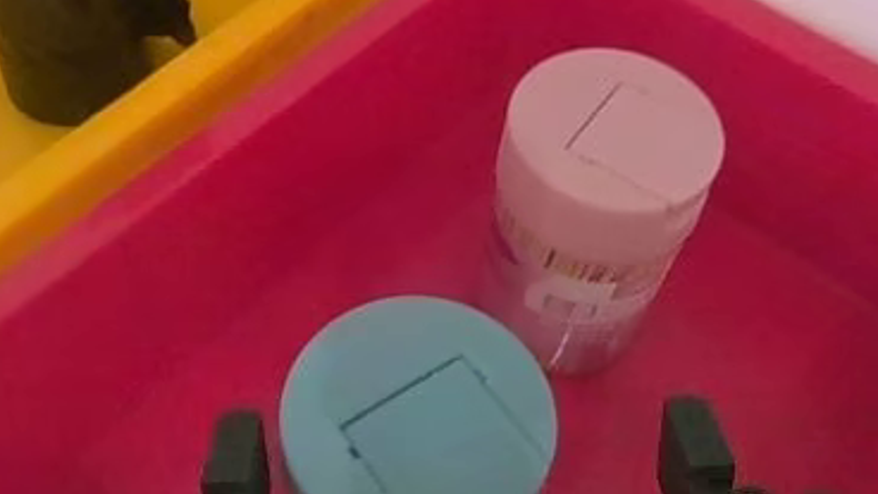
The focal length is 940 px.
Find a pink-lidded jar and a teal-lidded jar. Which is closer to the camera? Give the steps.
Pink-lidded jar: at (609, 153), depth ~ 20.6 cm
Teal-lidded jar: at (413, 409), depth ~ 16.5 cm
Comparison: 16.5 < 20.6
Answer: teal-lidded jar
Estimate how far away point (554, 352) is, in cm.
25.0
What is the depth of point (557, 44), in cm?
29.7
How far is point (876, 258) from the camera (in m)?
0.266
